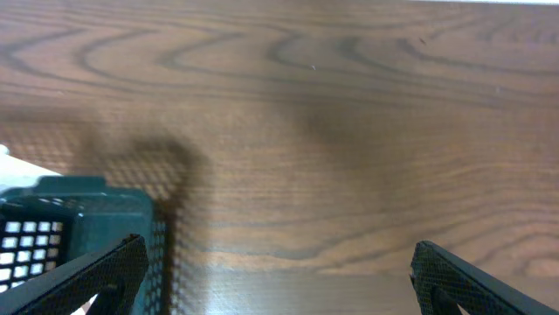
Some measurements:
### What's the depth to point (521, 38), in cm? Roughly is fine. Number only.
37

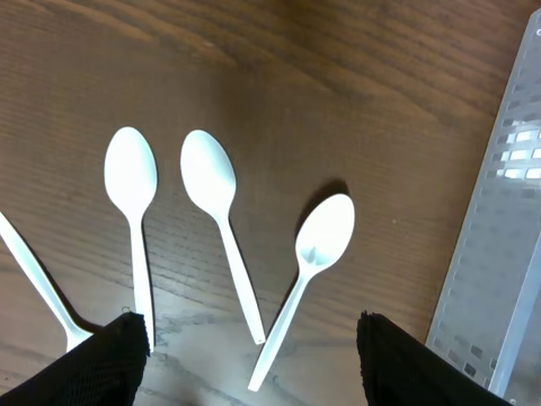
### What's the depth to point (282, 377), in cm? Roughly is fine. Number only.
29

